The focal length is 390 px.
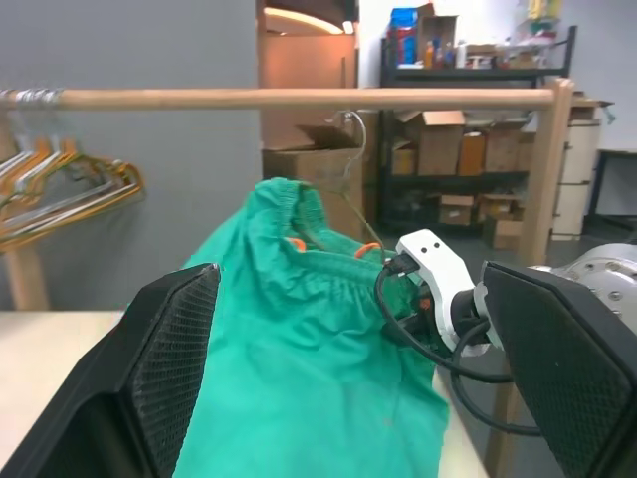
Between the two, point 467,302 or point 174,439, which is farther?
point 467,302

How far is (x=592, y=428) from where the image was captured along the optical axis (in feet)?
0.214

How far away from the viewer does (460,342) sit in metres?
0.332

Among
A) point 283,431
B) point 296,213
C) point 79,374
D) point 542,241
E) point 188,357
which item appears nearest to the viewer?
point 79,374

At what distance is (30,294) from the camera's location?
615mm

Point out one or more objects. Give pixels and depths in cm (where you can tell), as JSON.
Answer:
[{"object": "wire hanger", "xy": [364, 133]}, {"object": "orange drawstring", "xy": [295, 241], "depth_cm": 44.0}]

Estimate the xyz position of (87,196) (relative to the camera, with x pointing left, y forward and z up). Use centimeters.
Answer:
(37.4, 62.6, 6.9)

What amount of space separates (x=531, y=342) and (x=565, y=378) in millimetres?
12

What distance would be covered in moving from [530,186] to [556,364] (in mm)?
636

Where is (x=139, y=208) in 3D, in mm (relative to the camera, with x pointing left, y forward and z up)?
(323, 705, 56)

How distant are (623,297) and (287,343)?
11.31 inches

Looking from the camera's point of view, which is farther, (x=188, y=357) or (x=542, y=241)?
(x=542, y=241)

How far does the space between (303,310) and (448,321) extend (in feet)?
0.494

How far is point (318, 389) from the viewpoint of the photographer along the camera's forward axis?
36.9 centimetres

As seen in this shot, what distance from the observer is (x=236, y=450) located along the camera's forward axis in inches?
12.27

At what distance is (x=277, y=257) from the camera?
1.414 feet

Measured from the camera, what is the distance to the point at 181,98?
56.0cm

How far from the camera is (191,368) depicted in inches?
3.28
